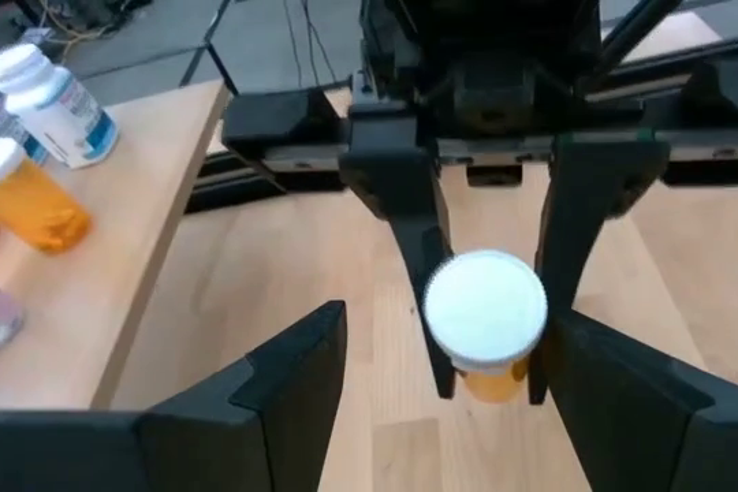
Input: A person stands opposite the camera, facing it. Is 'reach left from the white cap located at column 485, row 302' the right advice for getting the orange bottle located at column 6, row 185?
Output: no
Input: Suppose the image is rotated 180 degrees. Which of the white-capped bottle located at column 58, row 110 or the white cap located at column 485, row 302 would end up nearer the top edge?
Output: the white cap
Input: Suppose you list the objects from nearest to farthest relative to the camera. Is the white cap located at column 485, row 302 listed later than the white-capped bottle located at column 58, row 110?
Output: no
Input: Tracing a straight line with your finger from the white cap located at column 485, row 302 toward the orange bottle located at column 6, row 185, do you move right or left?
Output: left
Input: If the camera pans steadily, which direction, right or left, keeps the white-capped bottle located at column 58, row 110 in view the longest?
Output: left
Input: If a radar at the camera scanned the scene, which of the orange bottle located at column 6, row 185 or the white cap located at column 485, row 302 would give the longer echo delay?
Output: the orange bottle
